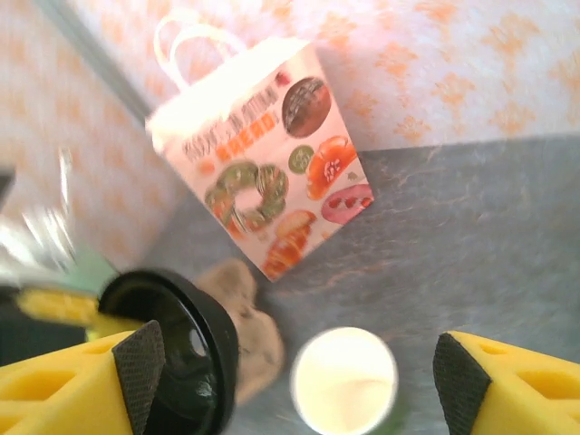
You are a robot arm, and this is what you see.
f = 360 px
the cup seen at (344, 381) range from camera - 0.299 metres
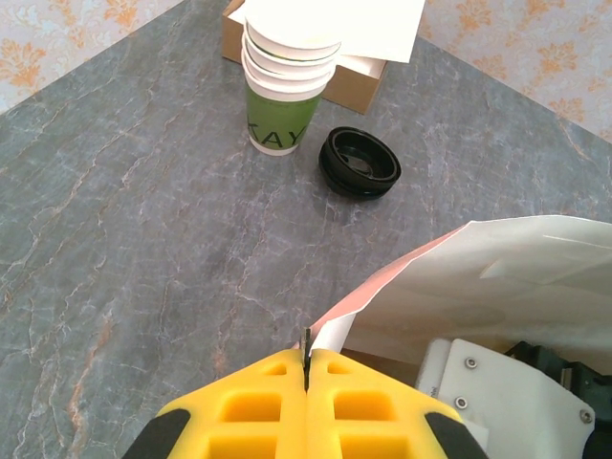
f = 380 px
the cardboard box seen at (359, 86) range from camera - 0.456 metres
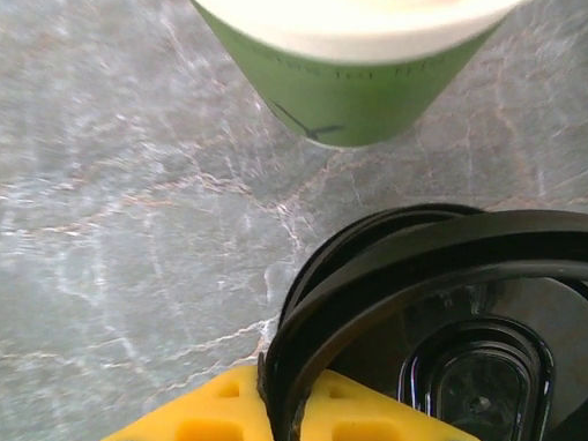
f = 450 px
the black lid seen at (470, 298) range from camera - 0.098 metres
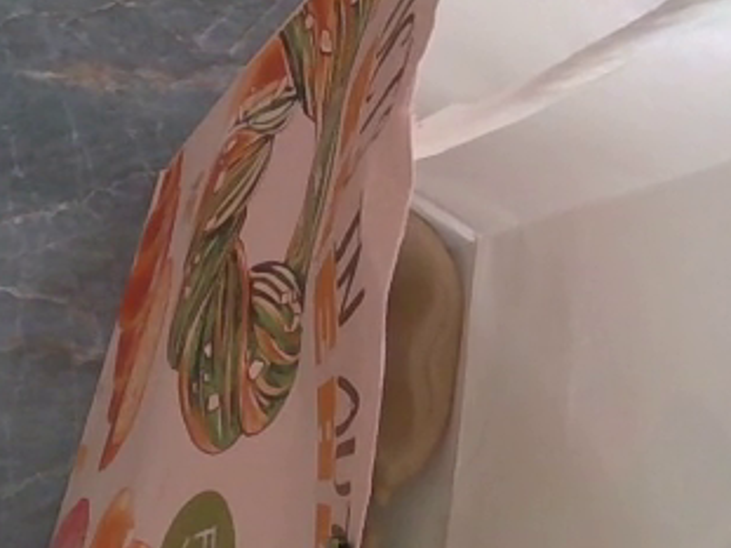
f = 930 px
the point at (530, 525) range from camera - 0.278 metres
